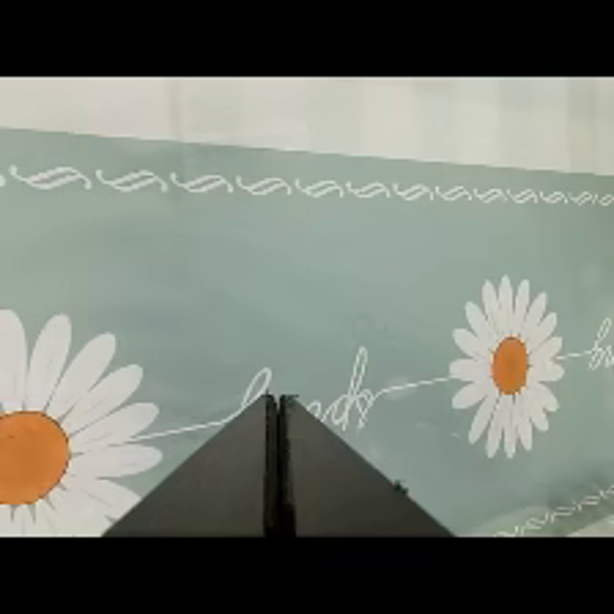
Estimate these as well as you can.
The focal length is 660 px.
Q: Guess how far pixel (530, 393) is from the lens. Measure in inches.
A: Estimated at 17.9 in.
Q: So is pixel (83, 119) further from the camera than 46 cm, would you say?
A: No
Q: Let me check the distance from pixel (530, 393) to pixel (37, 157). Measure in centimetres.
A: Straight line: 34.9 cm.
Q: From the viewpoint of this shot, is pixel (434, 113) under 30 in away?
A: Yes
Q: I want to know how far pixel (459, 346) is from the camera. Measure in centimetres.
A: Depth: 41.3 cm.
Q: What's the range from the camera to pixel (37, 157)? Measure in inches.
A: Approximately 10.5 in.
